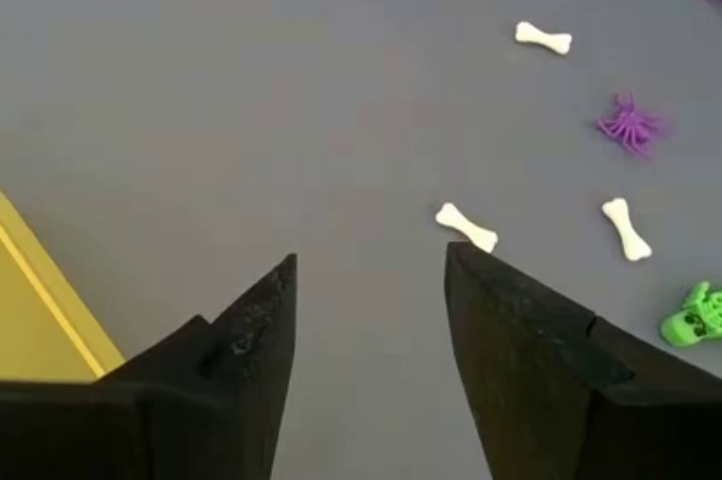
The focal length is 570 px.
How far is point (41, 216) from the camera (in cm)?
22.7
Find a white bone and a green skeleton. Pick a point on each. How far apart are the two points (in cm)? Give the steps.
White bone: at (637, 249), depth ≈ 22.2 cm
Green skeleton: at (707, 321), depth ≈ 20.7 cm
Difference in the image plane ≈ 3.0 cm
Depth difference = 22.2 - 20.7 = 1.5 cm
Distance = sqrt(difference in the image plane^2 + depth difference^2) = sqrt(3.0^2 + 1.5^2) = 3.4 cm
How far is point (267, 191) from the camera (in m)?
0.23
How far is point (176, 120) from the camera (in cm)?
24.4
